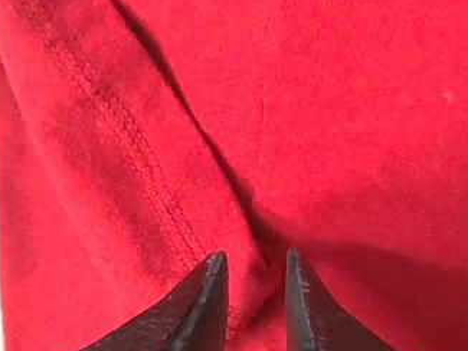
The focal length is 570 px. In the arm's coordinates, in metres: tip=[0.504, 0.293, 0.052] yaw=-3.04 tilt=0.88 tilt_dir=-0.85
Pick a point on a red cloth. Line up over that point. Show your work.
Red cloth: pixel (383, 65)
Where the gripper would land: (294, 252)
Error right in the image ≈ 0.026 m
Error up in the image ≈ 0.052 m
Image right, in the arm's axes = (cos(yaw), sin(yaw)) = (cos(-3.04), sin(-3.04)) = (-0.995, -0.101)
Image up, in the arm's axes = (-sin(yaw), cos(yaw)) = (0.101, -0.995)
Move = error right × image right + error up × image up = 0.026 × (-0.995, -0.101) + 0.052 × (0.101, -0.995) = (-0.021, -0.054) m
New position = tip + move = (0.504, 0.293) + (-0.021, -0.054) = (0.483, 0.239) m
Length of the move = √((-0.021)² + (-0.054)²) = 0.058 m
Lined up already (within 0.02 m)? 0.058 ≥ 0.02, so no
